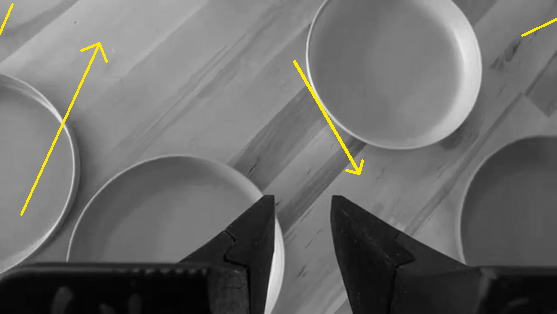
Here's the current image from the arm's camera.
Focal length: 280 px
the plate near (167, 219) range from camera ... 267 mm
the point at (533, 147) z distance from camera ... 293 mm
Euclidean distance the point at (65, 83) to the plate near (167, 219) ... 166 mm
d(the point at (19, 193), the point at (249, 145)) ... 215 mm
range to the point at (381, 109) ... 298 mm
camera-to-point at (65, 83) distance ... 272 mm
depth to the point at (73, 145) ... 252 mm
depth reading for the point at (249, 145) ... 283 mm
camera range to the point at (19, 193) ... 255 mm
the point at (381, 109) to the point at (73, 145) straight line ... 300 mm
